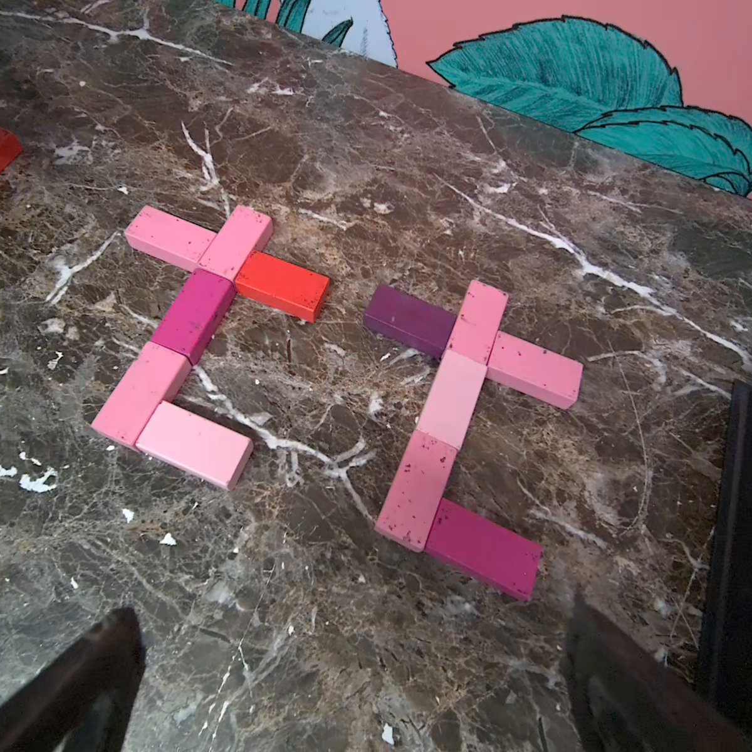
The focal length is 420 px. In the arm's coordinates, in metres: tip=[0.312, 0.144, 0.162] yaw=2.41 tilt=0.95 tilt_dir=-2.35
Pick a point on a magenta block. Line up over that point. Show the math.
Magenta block: at (470, 544)
Where the gripper would land: (335, 625)
Gap right in the image ≈ 0.075 m
Gap up in the image ≈ 0.038 m
Image right, in the arm's axes = (cos(yaw), sin(yaw)) = (cos(2.41), sin(2.41)) = (-0.744, 0.668)
Image up, in the arm's axes = (-sin(yaw), cos(yaw)) = (-0.668, -0.744)
Move = gap right * image right + gap up * image up = 0.075 * (-0.744, 0.668) + 0.038 * (-0.668, -0.744) = (-0.081, 0.022) m
Target = tip + move = (0.312, 0.144) + (-0.081, 0.022) = (0.231, 0.166) m
Distance to move = sqrt((-0.081)^2 + 0.022^2) = 0.084 m
Lined up to begin with (within 0.02 m)? 0.084 >= 0.02, so no
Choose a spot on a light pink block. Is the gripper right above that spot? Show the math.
Light pink block: at (529, 369)
Where the gripper would land: (335, 625)
Gap right in the image ≈ 0.126 m
Gap up in the image ≈ 0.141 m
Image right, in the arm's axes = (cos(yaw), sin(yaw)) = (cos(2.41), sin(2.41)) = (-0.744, 0.668)
Image up, in the arm's axes = (-sin(yaw), cos(yaw)) = (-0.668, -0.744)
Move = gap right * image right + gap up * image up = 0.126 * (-0.744, 0.668) + 0.141 * (-0.668, -0.744) = (-0.188, -0.021) m
Target = tip + move = (0.312, 0.144) + (-0.188, -0.021) = (0.124, 0.123) m
Distance to move = sqrt((-0.188)^2 + (-0.021)^2) = 0.189 m
Lined up (within 0.02 m)? 0.189 >= 0.02, so no
